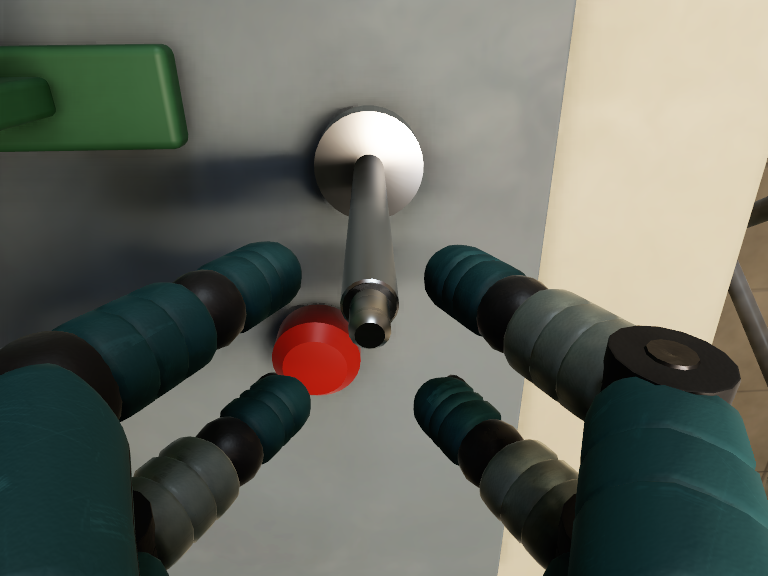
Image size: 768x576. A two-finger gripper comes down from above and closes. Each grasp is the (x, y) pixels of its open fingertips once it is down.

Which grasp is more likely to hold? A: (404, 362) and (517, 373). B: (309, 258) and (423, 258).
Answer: B

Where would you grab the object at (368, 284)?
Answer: [[293, 263], [438, 262]]

